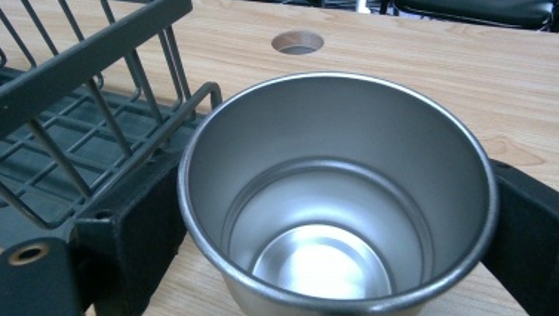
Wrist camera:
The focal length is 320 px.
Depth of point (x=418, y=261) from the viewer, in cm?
The scene depth at point (x=418, y=261) is 9.9 centimetres.
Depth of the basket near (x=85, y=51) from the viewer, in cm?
The scene depth at the basket near (x=85, y=51) is 8.9 centimetres.
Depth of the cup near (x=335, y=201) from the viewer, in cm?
The scene depth at the cup near (x=335, y=201) is 12.6 centimetres.
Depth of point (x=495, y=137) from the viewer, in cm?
The scene depth at point (x=495, y=137) is 20.1 centimetres.
